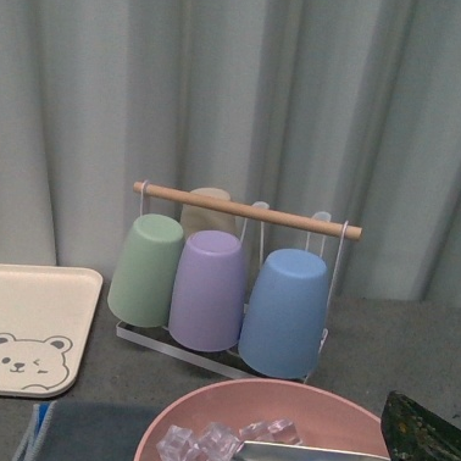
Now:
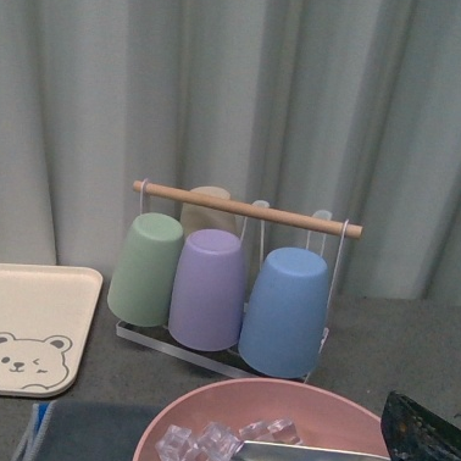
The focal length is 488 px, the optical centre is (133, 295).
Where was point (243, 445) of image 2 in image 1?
[243, 445]
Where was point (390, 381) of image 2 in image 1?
[389, 381]
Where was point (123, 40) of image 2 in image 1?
[124, 42]
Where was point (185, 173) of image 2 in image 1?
[186, 175]
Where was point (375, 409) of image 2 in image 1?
[374, 409]
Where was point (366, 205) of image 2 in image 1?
[365, 206]
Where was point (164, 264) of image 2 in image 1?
[164, 265]
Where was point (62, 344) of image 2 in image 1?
[63, 345]
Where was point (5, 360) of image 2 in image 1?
[5, 360]
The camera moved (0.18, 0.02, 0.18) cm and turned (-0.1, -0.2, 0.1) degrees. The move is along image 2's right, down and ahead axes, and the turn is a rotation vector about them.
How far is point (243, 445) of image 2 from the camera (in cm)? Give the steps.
In image 1: (243, 445)
Lens distortion: small
Without the rotation = (243, 445) rotated by (0.1, 0.2, -0.1) degrees = (245, 444)
Parallax in x = 245 - 243 = 2 px, too small to triangulate
Estimated depth: about 34.0 cm
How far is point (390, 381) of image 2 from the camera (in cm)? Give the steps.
In image 1: (389, 381)
Lens distortion: small
Without the rotation = (389, 381) rotated by (0.1, 0.2, -0.1) degrees = (391, 380)
Parallax in x = 391 - 390 = 1 px, too small to triangulate
Estimated depth: about 53.8 cm
